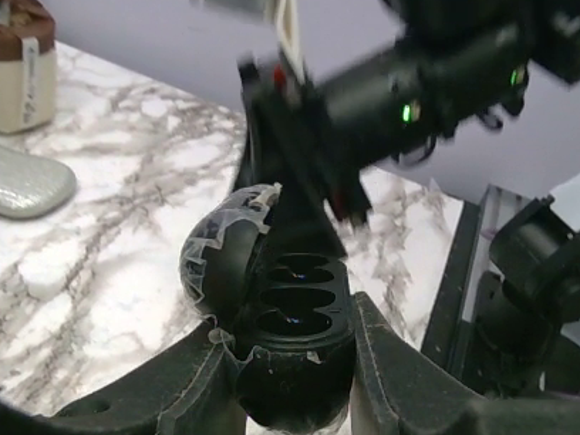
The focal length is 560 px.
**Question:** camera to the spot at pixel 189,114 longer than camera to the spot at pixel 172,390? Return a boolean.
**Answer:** True

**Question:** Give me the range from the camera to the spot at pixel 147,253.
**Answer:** Around 541 millimeters.

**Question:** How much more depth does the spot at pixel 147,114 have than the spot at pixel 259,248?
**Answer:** Around 651 millimeters.

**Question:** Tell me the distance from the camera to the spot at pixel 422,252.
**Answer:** Around 632 millimeters.

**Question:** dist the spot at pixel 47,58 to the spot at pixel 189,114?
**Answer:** Around 198 millimeters.

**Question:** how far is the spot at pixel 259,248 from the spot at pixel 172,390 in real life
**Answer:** Around 31 millimeters.

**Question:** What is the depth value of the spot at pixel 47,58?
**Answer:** Around 634 millimeters.

